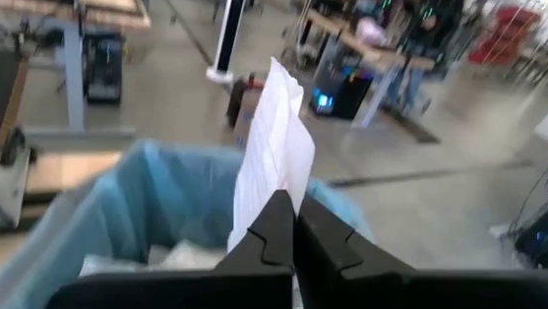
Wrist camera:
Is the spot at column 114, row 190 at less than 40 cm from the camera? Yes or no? Yes.
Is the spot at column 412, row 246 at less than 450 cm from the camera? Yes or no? Yes.
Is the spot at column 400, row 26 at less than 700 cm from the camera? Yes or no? Yes.
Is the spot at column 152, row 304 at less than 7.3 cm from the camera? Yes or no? Yes.
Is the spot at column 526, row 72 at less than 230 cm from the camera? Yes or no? No.
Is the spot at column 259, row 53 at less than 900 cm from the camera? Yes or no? Yes.
